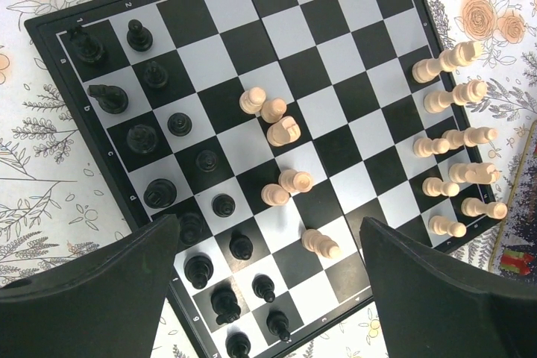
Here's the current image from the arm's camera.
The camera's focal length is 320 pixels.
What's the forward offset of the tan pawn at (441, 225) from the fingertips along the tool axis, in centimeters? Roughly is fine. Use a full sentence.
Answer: The tan pawn at (441, 225) lies ahead of the gripper tips, along the gripper axis, by 6 centimeters.
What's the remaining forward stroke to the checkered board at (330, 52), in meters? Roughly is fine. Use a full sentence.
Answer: The remaining forward travel before the fingers are even with the checkered board at (330, 52) is 0.15 meters.
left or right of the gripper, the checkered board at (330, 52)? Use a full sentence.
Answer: Compared with the jaws, the checkered board at (330, 52) is off to the right.
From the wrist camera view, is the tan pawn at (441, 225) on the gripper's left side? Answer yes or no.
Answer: no
